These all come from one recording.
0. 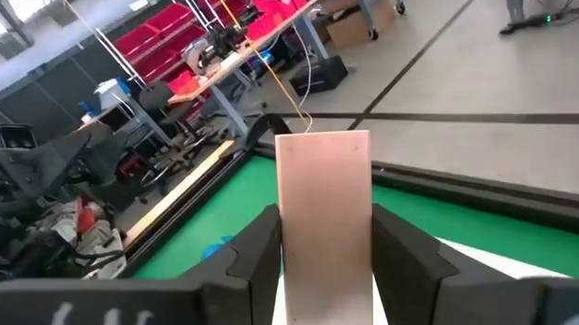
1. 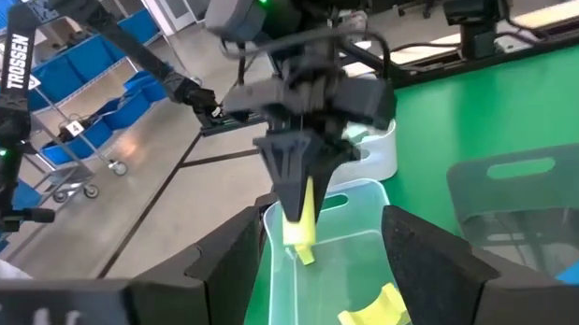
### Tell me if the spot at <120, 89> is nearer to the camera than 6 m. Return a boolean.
True

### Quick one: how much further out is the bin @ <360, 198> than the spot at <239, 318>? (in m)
0.27 m

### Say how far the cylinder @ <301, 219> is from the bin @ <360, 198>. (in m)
0.11 m

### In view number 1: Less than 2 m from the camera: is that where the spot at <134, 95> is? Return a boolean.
False

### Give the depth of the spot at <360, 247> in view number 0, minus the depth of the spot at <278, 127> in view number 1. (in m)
-0.15 m

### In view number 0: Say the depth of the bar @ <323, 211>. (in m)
0.10 m

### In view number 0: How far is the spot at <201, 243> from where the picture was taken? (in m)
0.43 m

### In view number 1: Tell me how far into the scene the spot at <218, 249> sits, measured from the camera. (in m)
0.07 m

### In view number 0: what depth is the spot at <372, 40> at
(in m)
3.25 m

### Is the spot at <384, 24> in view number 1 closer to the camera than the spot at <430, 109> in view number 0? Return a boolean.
False

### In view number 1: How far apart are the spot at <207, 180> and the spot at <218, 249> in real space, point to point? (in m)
2.17 m

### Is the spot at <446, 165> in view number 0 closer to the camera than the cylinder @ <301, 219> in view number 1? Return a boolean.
False

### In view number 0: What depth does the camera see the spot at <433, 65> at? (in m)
2.19 m

